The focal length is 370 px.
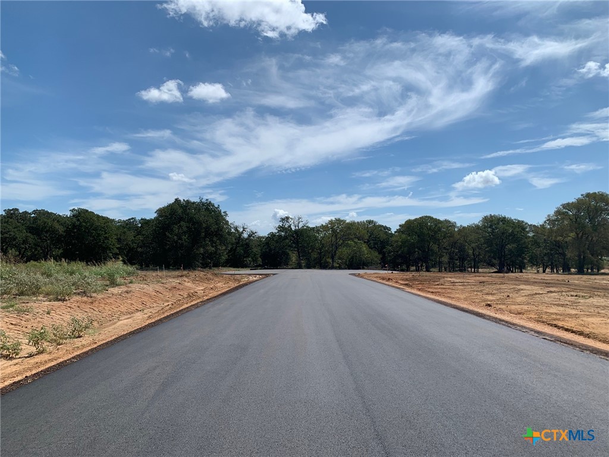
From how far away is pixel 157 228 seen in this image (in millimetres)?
54125

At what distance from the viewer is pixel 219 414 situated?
4160 millimetres

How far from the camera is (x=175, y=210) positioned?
54344mm

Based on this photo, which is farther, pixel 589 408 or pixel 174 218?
pixel 174 218

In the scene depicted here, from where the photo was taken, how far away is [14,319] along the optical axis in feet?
31.9

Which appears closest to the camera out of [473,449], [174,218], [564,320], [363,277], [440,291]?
[473,449]

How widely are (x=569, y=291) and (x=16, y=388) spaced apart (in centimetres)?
2393

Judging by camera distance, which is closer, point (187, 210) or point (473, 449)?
point (473, 449)

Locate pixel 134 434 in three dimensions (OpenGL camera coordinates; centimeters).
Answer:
(-175, -212, -376)

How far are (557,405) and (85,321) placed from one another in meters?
12.1

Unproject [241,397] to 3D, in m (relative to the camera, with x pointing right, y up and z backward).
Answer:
(-0.80, -2.15, -4.64)

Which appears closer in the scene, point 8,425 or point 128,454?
point 128,454

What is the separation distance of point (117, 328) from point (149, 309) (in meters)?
4.99

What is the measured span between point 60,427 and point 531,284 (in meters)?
28.4

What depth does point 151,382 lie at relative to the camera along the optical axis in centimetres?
533

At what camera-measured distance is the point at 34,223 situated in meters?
64.9

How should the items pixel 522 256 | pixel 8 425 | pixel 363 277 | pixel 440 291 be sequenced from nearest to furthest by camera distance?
pixel 8 425
pixel 440 291
pixel 363 277
pixel 522 256

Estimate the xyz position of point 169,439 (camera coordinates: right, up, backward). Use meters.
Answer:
(-1.35, -2.10, -3.64)

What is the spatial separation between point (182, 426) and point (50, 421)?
1.63m

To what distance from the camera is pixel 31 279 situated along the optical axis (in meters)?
13.6

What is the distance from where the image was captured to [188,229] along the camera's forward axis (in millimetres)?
53406

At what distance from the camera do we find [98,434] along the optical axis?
12.5 feet

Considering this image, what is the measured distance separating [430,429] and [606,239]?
196ft
